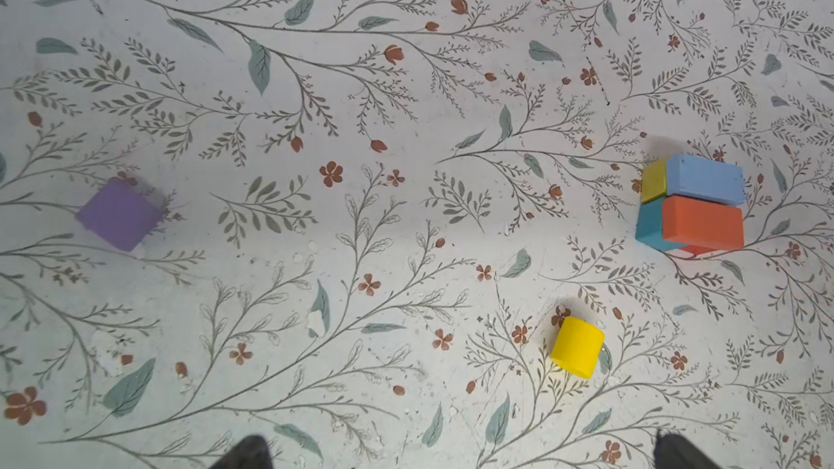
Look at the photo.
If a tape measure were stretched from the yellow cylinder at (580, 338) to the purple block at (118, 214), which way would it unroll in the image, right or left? left
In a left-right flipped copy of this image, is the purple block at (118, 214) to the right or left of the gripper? right
